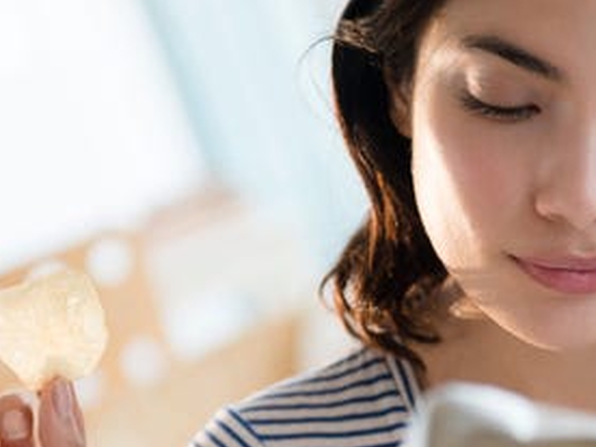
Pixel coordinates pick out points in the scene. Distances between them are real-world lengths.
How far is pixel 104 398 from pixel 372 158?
4.60 feet

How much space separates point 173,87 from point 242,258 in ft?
2.97

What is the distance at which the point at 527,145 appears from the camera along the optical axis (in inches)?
39.3

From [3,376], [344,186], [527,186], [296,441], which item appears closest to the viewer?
[527,186]

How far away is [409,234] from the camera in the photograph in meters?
1.26

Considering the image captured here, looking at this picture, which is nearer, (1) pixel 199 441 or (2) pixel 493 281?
(2) pixel 493 281

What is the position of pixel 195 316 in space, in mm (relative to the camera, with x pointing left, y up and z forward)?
(301, -273, 4801)

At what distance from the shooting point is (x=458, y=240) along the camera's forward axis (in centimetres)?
105

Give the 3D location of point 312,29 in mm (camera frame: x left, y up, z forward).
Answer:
(-40, 523, 4437)

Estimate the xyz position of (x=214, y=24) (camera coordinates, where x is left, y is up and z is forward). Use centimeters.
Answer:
(23, 54, 454)

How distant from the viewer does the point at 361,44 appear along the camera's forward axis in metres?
1.17

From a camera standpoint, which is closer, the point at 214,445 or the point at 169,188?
the point at 214,445

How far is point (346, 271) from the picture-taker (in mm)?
1306

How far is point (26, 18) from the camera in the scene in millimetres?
4599

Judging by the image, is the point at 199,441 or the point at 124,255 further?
the point at 124,255

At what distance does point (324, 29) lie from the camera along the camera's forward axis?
452 centimetres

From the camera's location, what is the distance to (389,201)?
4.14 ft

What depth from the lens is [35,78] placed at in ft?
15.1

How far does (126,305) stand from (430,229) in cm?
196

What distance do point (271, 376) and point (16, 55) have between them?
7.14 ft

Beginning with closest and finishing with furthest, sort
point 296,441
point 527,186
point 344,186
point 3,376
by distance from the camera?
point 527,186 < point 296,441 < point 3,376 < point 344,186

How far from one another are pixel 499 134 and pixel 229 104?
3616mm

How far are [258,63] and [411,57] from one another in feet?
11.1
